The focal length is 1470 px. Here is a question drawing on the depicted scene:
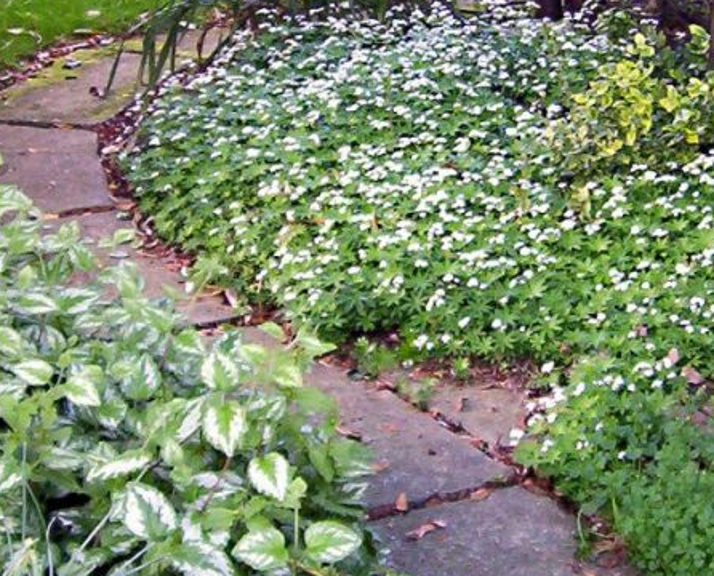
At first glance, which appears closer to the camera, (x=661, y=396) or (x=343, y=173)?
(x=661, y=396)

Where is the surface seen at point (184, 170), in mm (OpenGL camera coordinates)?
(-636, 435, -5437)

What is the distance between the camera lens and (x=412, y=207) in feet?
15.2

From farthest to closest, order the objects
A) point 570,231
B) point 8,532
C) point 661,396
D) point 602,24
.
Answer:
point 602,24
point 570,231
point 661,396
point 8,532

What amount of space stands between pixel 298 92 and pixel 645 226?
1838mm

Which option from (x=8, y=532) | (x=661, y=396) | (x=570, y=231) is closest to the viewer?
(x=8, y=532)

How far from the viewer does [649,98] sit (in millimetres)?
4641

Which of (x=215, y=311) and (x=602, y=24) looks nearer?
(x=215, y=311)

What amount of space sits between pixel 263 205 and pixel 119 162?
1.05 metres

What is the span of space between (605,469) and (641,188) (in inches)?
52.9

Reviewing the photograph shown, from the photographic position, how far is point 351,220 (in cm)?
465

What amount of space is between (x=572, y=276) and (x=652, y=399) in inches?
30.2

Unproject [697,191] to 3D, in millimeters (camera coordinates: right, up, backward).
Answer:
(1032, 294, -4429)

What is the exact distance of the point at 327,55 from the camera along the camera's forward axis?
596 cm

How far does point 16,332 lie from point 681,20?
3.77 m

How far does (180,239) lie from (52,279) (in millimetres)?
2172

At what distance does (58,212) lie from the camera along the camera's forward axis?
5382 millimetres

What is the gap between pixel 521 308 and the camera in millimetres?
4103

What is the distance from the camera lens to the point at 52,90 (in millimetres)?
6961

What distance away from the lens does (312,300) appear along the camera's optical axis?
14.2 ft

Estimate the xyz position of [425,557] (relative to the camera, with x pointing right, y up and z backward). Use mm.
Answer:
(150, -595, -3244)

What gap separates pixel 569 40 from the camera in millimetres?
5790

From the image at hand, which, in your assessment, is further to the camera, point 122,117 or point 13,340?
point 122,117
